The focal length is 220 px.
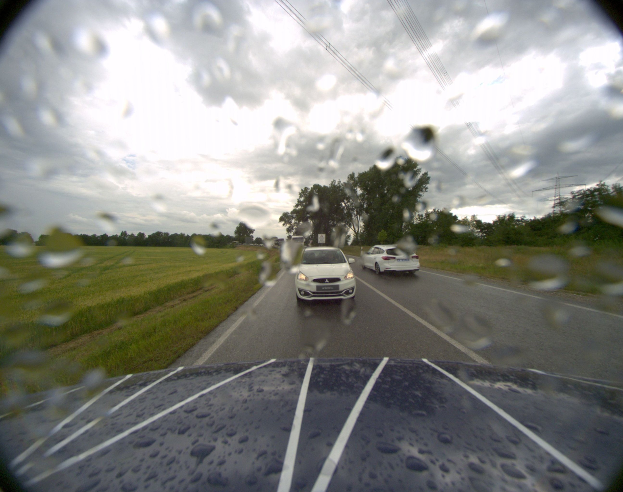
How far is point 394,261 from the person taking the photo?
8504mm

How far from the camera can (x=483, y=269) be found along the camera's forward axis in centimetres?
1181

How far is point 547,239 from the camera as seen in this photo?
3610 centimetres

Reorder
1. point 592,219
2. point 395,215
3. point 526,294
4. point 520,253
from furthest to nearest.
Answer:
point 395,215 → point 592,219 → point 520,253 → point 526,294

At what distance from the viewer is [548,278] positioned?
29.3 ft

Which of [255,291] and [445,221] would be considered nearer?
[255,291]

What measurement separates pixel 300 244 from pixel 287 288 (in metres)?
37.2

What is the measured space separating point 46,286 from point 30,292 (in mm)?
1770

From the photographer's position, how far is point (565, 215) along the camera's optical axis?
3498 centimetres

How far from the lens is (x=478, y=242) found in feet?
143

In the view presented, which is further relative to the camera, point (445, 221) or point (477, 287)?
point (445, 221)

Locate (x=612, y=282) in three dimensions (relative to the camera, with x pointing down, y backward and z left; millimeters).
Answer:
(1201, -7827, -10712)

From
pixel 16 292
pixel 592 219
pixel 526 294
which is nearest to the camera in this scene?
pixel 526 294

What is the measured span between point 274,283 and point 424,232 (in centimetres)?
5919

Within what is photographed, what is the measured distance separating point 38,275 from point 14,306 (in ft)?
44.0

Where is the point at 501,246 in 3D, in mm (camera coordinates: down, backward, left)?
(-229, -32083, -27683)

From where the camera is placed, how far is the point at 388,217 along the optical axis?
69.0 m

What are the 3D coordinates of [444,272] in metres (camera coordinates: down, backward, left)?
(1.26, -11.47, -6.91)

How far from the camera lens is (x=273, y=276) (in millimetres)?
12098

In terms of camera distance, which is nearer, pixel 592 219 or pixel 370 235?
pixel 592 219

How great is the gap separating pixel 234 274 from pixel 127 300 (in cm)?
1068

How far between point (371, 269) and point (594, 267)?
34.7ft

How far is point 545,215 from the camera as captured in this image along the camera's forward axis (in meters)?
46.0
